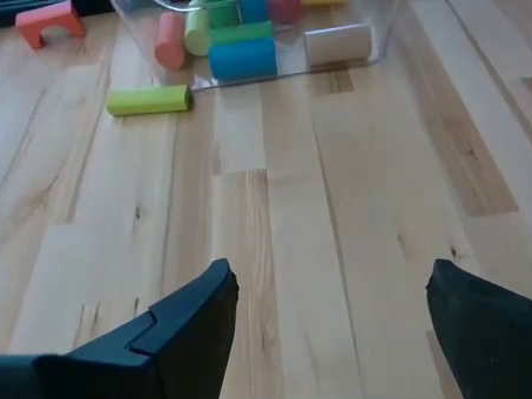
the green cylinder at x=254, y=31 forward distance from tips along the gripper's axis - 31cm.
fingers-to-tan cylinder at x=341, y=42 vertical offset, tool frame - 9cm up.
the green cylinder at x=254, y=31 height off gripper centerline, wrist view - 10cm up.
the tan cylinder at x=341, y=42 forward offset from the jaw tips along the gripper's axis - 30cm.
the green cylinder at x=254, y=31 left or right of hand - Left.
the tan cylinder at x=341, y=42 sideways correction - 3cm right.
